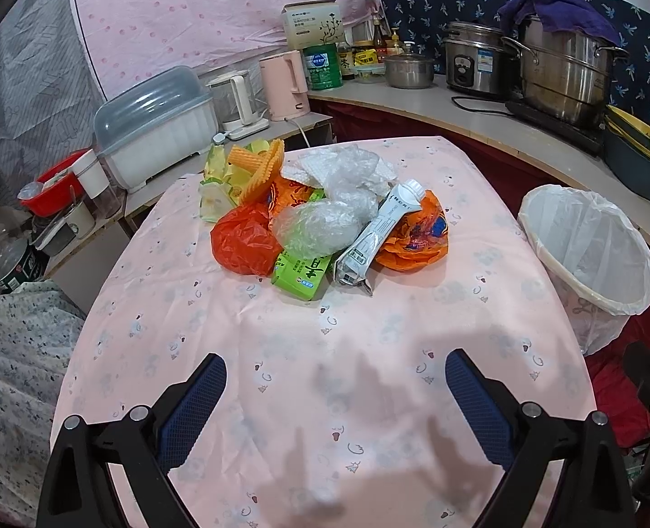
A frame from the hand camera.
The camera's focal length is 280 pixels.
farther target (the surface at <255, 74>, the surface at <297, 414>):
The surface at <255, 74>
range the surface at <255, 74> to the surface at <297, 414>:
1155 mm
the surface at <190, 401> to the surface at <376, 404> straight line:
166 mm
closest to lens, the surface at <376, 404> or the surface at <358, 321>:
The surface at <376, 404>
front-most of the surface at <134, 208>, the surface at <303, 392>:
The surface at <303, 392>
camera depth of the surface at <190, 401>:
79 mm
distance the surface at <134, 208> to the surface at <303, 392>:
708 mm
